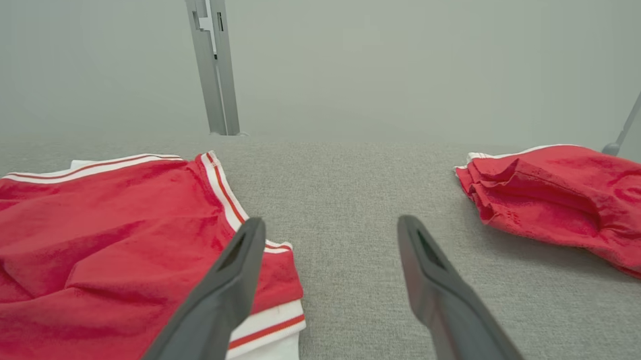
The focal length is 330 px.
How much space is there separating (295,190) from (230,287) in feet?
0.855

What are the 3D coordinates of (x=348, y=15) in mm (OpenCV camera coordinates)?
(59, -339, 702)

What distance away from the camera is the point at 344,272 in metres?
0.245

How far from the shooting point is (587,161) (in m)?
0.312

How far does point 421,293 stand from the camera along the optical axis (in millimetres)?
84

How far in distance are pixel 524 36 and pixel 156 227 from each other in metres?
0.807

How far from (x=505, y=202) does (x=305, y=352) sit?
195 mm

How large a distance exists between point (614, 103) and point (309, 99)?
0.725m

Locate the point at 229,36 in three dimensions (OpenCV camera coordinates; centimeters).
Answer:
(-19.4, -30.6, 72.5)

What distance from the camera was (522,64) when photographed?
2.439ft

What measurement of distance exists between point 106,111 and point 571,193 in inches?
36.36

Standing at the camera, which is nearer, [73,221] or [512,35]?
[73,221]

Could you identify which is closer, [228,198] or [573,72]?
[228,198]

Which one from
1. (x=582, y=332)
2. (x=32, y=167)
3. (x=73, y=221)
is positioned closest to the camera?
(x=582, y=332)

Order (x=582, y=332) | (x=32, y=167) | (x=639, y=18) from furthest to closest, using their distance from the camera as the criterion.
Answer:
(x=639, y=18) > (x=32, y=167) > (x=582, y=332)

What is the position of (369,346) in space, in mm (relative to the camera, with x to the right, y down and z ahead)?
(30, 103, 198)

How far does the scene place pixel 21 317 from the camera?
0.173 m

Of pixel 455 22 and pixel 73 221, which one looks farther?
pixel 455 22

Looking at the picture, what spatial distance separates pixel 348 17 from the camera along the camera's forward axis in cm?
70.3

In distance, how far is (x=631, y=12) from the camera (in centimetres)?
68.8

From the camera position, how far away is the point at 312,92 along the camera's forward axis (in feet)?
2.555

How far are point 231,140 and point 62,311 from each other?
0.323m

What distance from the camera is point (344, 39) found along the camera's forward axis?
0.723 meters
